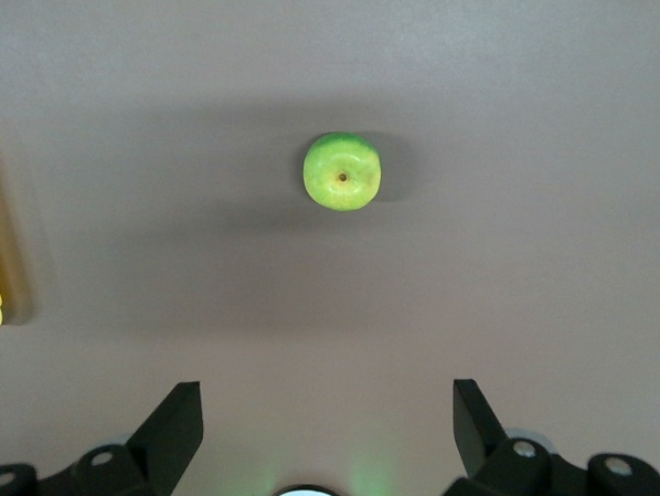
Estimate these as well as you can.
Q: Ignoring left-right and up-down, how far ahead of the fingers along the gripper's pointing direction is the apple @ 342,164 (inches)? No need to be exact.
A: 10 inches.
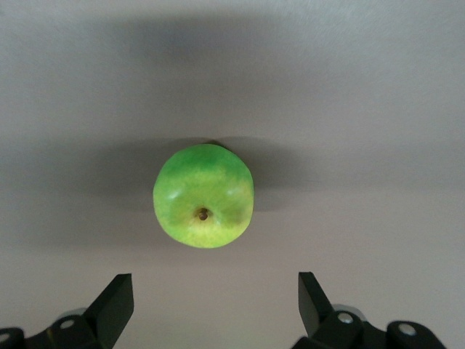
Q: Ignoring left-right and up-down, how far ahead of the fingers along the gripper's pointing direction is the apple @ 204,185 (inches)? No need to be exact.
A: 2 inches.
